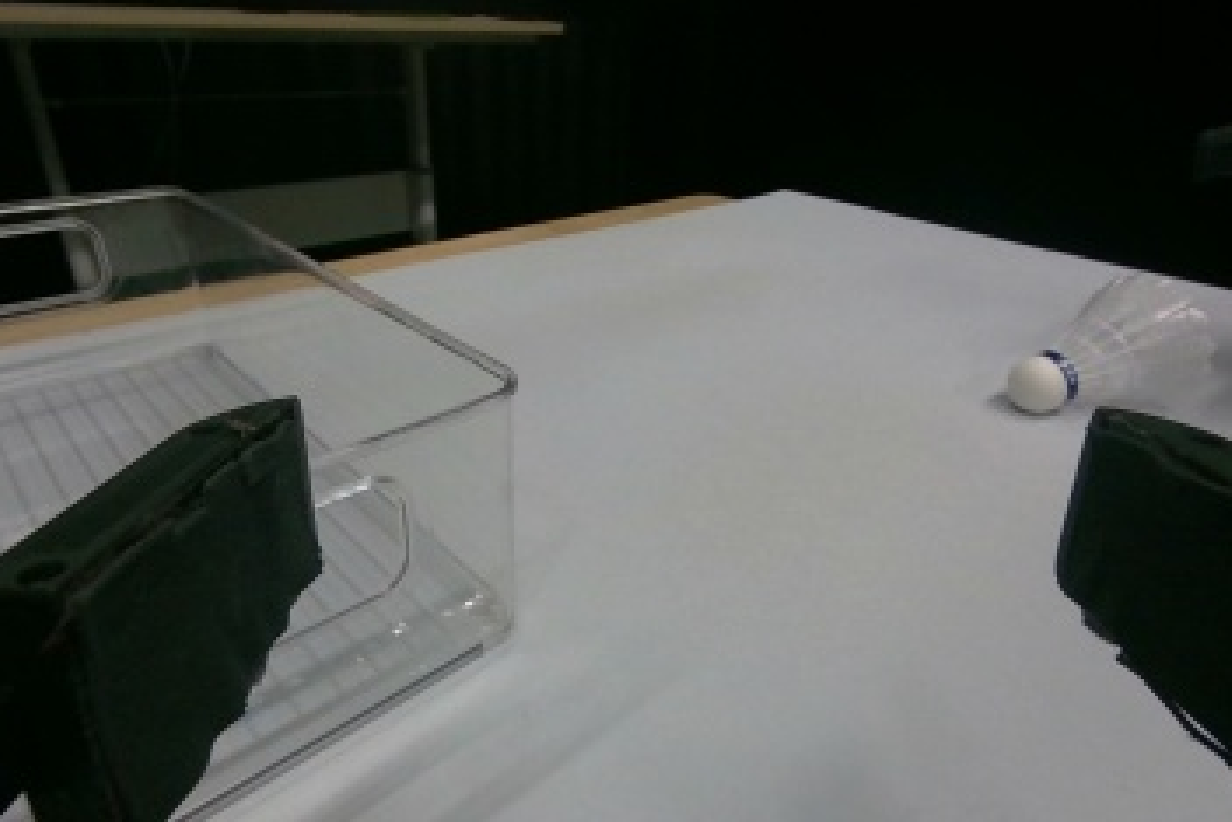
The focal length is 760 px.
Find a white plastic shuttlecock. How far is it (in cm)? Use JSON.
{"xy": [1132, 348], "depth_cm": 34.9}
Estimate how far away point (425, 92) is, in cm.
165.4
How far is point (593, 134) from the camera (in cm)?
209.6
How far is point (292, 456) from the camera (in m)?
0.080
